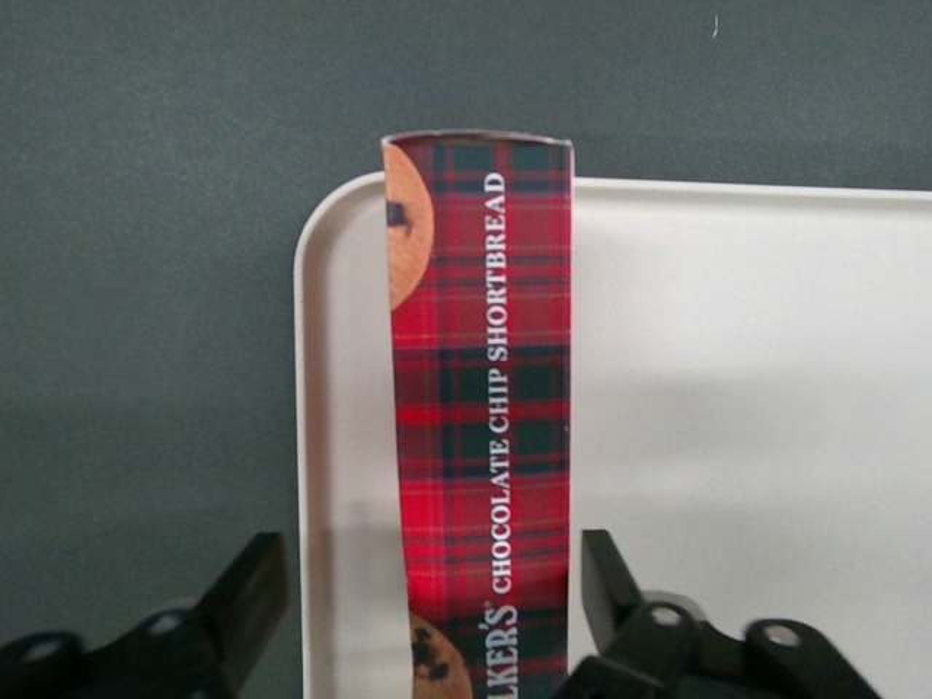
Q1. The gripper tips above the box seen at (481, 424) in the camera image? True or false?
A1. False

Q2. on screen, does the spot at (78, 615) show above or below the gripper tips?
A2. Below

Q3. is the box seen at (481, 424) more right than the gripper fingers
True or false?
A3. True

